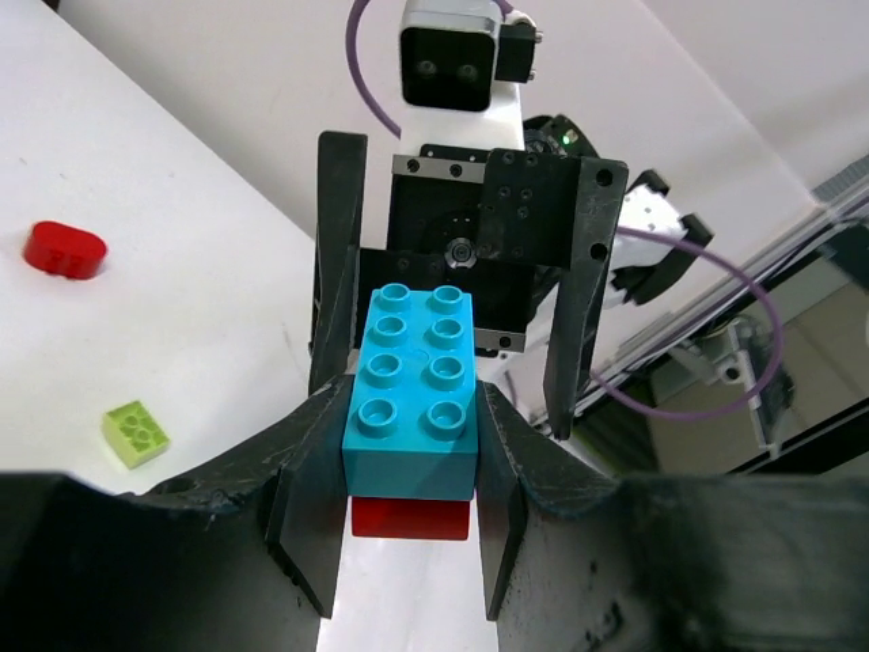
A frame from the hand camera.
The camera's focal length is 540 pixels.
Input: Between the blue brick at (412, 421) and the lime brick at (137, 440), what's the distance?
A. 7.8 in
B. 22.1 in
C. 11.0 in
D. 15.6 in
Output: D
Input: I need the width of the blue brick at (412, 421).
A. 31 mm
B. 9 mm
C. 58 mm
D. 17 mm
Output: A
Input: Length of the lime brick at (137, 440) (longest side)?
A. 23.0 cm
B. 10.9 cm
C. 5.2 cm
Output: C
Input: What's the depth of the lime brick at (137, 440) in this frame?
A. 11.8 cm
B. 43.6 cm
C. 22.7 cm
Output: B
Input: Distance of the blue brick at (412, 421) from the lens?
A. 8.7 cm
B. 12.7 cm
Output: B
